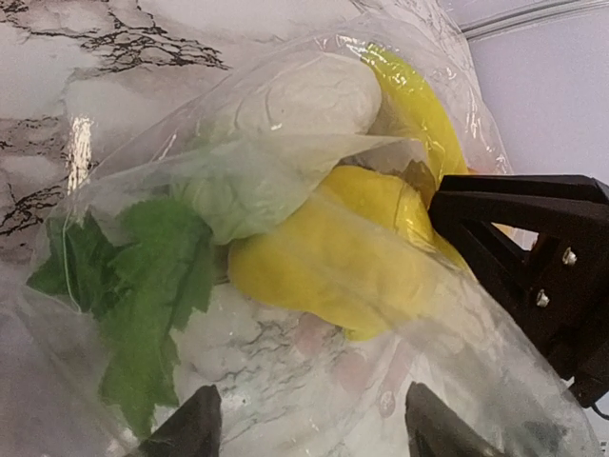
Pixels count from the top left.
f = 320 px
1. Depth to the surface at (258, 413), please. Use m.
0.136 m
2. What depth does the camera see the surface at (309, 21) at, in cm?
18.3 cm
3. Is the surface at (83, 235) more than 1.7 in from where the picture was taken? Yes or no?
yes
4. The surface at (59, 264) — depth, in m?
0.083 m
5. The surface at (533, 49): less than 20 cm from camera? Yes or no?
no
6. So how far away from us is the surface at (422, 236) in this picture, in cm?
11.8 cm
